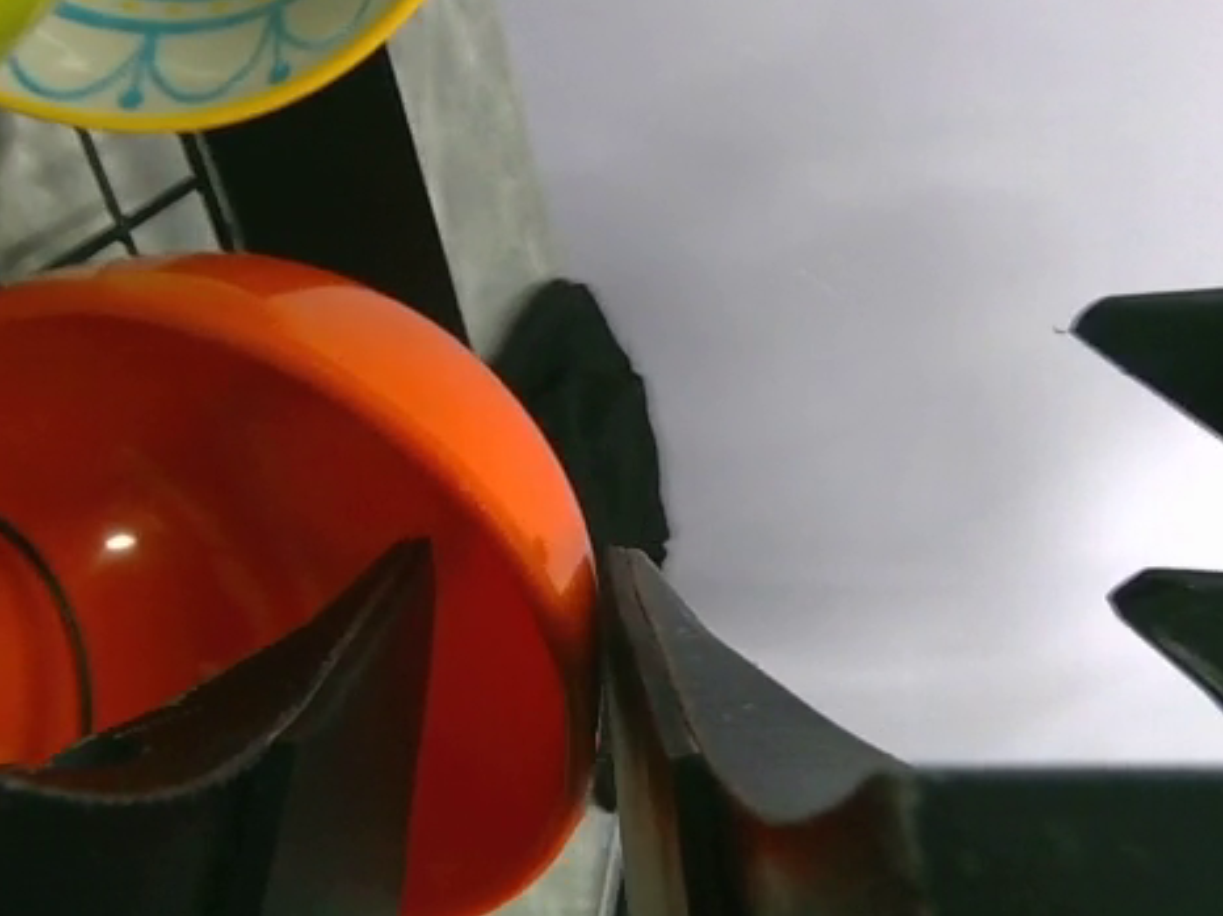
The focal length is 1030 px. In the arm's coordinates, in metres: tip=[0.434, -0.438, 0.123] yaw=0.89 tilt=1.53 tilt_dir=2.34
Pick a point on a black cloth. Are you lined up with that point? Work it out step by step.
Black cloth: at (560, 358)
Spot straight below the gripper: (81, 621)
Gap right in the picture ≈ 0.256 m
Gap up in the picture ≈ 0.240 m
Picture right, in the arm's axes = (cos(yaw), sin(yaw)) = (cos(0.89), sin(0.89)) = (0.629, 0.777)
Picture up, in the arm's axes = (-sin(yaw), cos(yaw)) = (-0.777, 0.629)
Move = gap right * picture right + gap up * picture up = 0.256 * (0.629, 0.777) + 0.240 * (-0.777, 0.629) = (-0.025, 0.350) m
Goal = tip + move = (0.434, -0.438) + (-0.025, 0.350) = (0.409, -0.088) m
Length of the move = sqrt((-0.025)^2 + 0.350^2) = 0.351 m
Lined up (within 0.02 m)? 0.351 >= 0.02, so no
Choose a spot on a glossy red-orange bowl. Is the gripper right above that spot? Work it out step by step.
Glossy red-orange bowl: at (211, 437)
Spot straight below the gripper: (81, 621)
Gap right in the picture ≈ -0.011 m, ignoring height (the point only appears right of the landing spot because of the viewpoint)
Gap up in the picture ≈ 0.025 m
Picture right, in the arm's axes = (cos(yaw), sin(yaw)) = (cos(0.89), sin(0.89)) = (0.629, 0.777)
Picture up, in the arm's axes = (-sin(yaw), cos(yaw)) = (-0.777, 0.629)
Move = gap right * picture right + gap up * picture up = -0.011 * (0.629, 0.777) + 0.025 * (-0.777, 0.629) = (-0.026, 0.007) m
Goal = tip + move = (0.434, -0.438) + (-0.026, 0.007) = (0.408, -0.431) m
Length of the move = sqrt((-0.026)^2 + 0.007^2) = 0.027 m
Lined up (within 0.02 m)? 0.027 >= 0.02, so no
